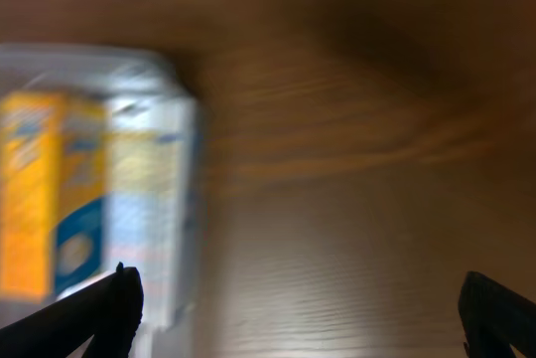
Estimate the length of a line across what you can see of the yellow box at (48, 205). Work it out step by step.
Actual span ≈ 14.2 cm
Edges: (46, 297), (52, 93)
Apparent span = sqrt((52 - 46)^2 + (297 - 93)^2) = 204 px
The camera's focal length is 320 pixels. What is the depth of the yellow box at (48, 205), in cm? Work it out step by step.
Distance from the camera = focal length * actual span / apparent span = 320 * 14.2 / 204 = 22.3 cm
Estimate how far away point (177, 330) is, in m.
0.305
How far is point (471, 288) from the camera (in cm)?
9.0
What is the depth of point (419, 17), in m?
0.282
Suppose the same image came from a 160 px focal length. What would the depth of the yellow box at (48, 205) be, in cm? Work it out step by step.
Distance from the camera = focal length * actual span / apparent span = 160 * 14.2 / 204 = 11.1 cm
